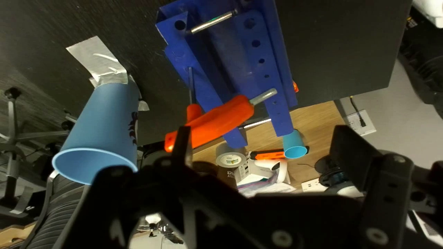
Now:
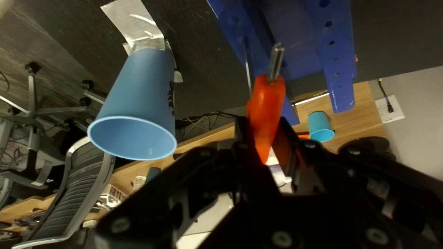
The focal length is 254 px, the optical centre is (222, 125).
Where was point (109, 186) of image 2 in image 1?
hidden
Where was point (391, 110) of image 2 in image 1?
[363, 124]
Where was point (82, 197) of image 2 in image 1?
[63, 224]
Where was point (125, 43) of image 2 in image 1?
[91, 77]
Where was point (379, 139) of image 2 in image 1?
hidden
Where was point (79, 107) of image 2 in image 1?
[60, 131]
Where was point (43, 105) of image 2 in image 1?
[24, 131]
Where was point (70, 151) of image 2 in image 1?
[51, 176]
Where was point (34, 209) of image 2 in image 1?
[13, 239]
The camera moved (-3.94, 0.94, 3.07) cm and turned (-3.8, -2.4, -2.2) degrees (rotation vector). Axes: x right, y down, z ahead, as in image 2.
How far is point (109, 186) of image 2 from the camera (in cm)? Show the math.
Same point in image 1: hidden, so can't triangulate
Depth by eye ≈ 140.5 cm
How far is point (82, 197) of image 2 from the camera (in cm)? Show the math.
Same point in image 1: (63, 224)
Lens distortion: small
Without the rotation = (63, 224) rotated by (3.8, 2.4, 2.2) degrees = (78, 197)
Parallax in x = 78 - 82 = -4 px, too small to triangulate
Depth by eye ≈ 122.3 cm
